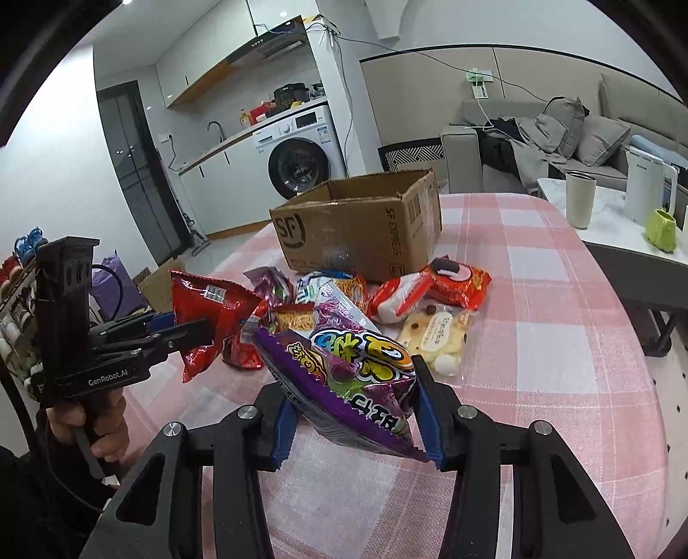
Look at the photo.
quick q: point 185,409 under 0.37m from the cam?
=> yes
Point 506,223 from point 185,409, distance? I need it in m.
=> approximately 0.515m
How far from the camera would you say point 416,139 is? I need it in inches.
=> approximately 70.7in
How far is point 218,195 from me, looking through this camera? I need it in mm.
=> approximately 2184mm
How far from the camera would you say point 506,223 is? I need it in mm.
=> approximately 369mm
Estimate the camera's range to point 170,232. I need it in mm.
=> approximately 2212mm
